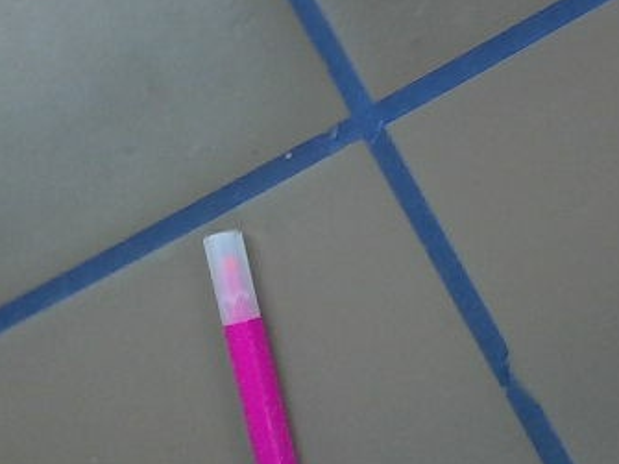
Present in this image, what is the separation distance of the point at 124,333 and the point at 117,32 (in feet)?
0.41

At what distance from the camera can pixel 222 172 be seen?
1.143 feet

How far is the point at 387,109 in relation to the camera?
0.34 metres

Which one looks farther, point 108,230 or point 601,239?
point 108,230

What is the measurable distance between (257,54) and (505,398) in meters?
0.17

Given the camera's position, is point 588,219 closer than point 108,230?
Yes

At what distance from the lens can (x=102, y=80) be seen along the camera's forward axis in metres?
0.36

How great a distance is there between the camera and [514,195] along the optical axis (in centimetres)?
33.0

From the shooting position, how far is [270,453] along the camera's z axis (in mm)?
333

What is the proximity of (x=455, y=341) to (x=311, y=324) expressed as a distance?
0.06 m

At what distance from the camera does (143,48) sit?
0.35m

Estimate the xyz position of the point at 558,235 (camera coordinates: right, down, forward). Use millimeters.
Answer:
(96, 1, 327)

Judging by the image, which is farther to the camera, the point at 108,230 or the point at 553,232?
the point at 108,230

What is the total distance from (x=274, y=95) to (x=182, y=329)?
0.10 metres

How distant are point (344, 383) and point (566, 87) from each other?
0.472ft

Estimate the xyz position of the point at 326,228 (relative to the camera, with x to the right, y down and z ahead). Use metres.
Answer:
(0.007, -0.002, 0.341)

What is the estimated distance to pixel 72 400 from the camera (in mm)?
356

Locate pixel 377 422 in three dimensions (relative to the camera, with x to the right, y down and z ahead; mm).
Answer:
(27, 74, 336)

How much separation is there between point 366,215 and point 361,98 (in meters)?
0.05

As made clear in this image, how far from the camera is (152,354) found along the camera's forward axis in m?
0.35

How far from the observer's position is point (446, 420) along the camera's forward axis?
1.088 feet
